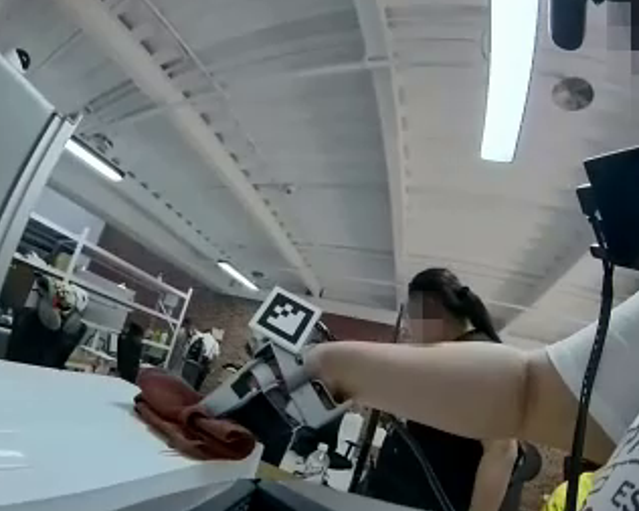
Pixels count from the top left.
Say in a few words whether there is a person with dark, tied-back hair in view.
Yes, there is one.
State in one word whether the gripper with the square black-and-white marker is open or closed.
Closed
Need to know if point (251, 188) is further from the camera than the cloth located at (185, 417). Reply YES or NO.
YES
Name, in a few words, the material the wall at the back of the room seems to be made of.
Reddish-brown brick
